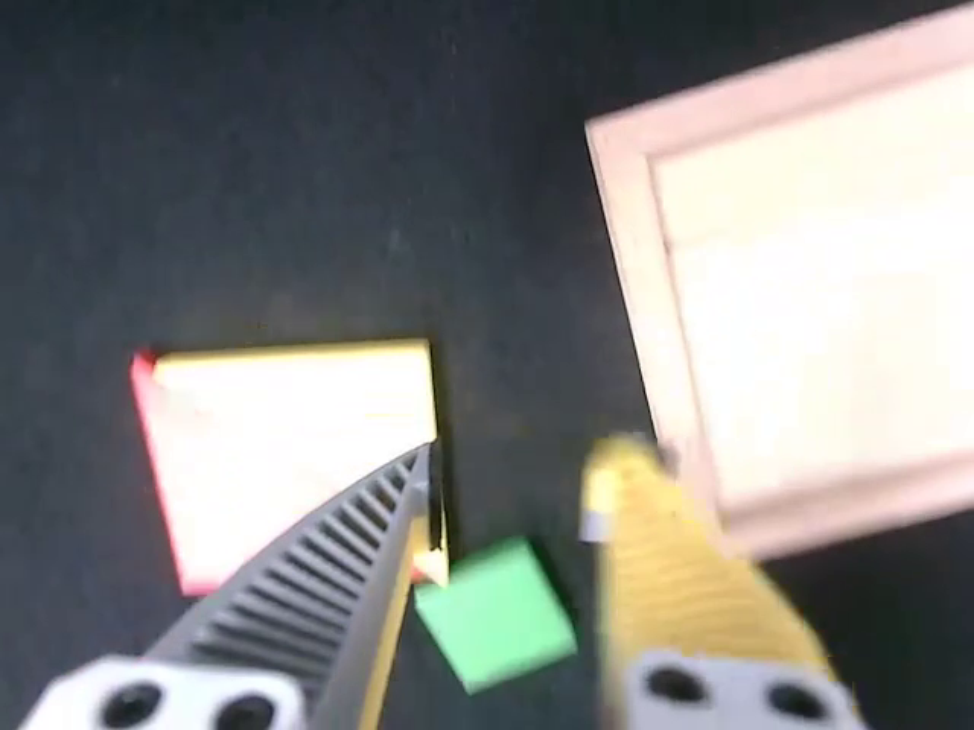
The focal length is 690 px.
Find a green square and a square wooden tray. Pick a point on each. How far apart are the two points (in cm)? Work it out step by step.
Green square: pixel (498, 624), depth: about 19.4 cm
Square wooden tray: pixel (789, 201), depth: about 15.4 cm
Difference in the image plane: about 12.6 cm
Depth difference = 19.4 - 15.4 = 4.0 cm
Total distance = sqrt(difference in the image plane^2 + depth difference^2) = sqrt(12.6^2 + 4.0^2) = 13.2 cm
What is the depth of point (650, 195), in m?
0.153
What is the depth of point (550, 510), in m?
0.183
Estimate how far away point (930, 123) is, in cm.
14.9
